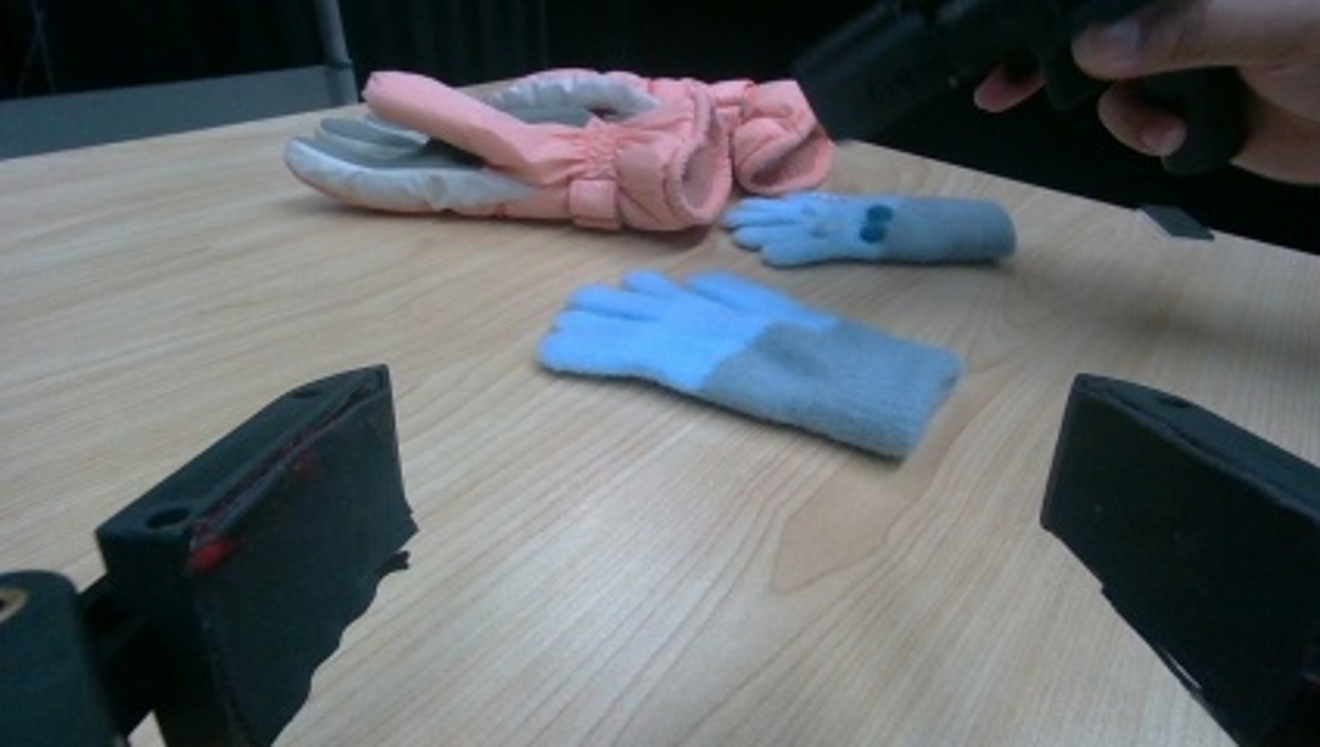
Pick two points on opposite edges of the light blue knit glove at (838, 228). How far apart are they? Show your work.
Physical size ≈ 13.0 cm
Endpoints: (733, 231), (1010, 225)
Apparent size = √((1010 - 733)² + (231 - 225)²) = 277 px
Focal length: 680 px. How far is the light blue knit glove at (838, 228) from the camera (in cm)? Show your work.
Distance = focal length · physical size / apparent size = 680 · 13.0 / 277 = 31.9 cm
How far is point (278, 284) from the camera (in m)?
0.27
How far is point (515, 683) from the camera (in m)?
0.14
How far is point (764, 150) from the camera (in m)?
0.35
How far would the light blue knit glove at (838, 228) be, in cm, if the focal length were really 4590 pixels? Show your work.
Distance = focal length · physical size / apparent size = 4590 · 13.0 / 277 = 215.4 cm
